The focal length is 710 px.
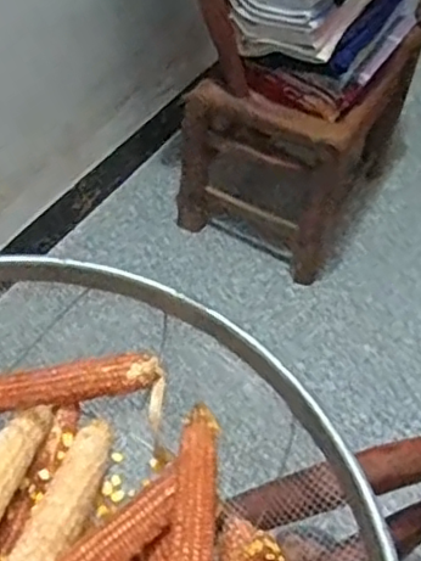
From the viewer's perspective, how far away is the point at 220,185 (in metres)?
1.181

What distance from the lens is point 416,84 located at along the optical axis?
1.664 m

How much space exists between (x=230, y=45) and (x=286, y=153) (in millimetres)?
177

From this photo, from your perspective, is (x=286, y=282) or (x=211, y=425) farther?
(x=286, y=282)

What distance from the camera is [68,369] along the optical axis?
56.2 centimetres

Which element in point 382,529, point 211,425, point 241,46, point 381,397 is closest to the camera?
point 382,529

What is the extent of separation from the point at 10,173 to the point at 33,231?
0.349 ft

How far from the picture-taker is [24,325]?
1.120 m

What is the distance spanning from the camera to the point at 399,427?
41.99 inches

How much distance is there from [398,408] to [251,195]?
40.0 centimetres

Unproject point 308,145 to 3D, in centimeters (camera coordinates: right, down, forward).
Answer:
(13.9, -19.3, 102.7)

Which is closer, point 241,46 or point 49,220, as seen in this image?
point 241,46

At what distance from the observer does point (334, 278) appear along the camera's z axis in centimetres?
123.1

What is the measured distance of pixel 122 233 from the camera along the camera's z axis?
1250 mm

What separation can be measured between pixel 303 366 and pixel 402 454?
0.480m

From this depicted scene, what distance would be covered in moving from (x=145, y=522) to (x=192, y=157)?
2.503 ft

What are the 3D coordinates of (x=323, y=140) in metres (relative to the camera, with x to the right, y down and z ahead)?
(0.157, -0.197, 1.010)

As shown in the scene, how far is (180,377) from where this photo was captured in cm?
107.4

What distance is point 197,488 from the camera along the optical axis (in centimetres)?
49.9

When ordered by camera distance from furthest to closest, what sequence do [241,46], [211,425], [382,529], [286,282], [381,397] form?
[286,282], [381,397], [241,46], [211,425], [382,529]

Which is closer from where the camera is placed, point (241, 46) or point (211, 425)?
point (211, 425)

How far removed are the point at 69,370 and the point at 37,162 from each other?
609 mm

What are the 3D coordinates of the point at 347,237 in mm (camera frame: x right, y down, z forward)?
(243, -77, 1293)
